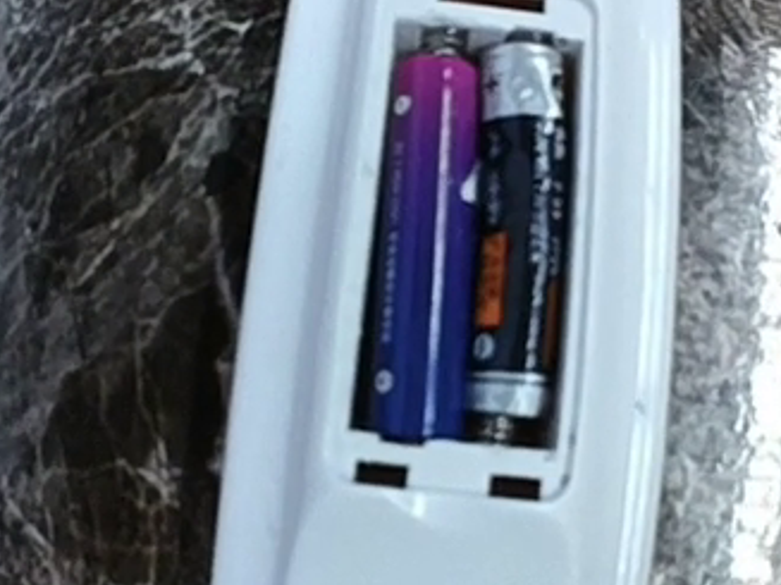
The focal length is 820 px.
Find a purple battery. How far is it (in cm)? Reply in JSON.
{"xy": [426, 239], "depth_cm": 8.6}
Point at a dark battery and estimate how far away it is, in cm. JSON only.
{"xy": [521, 137], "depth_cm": 8.8}
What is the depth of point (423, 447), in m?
0.081
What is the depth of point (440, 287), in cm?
8.5
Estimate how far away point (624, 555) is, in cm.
8.0
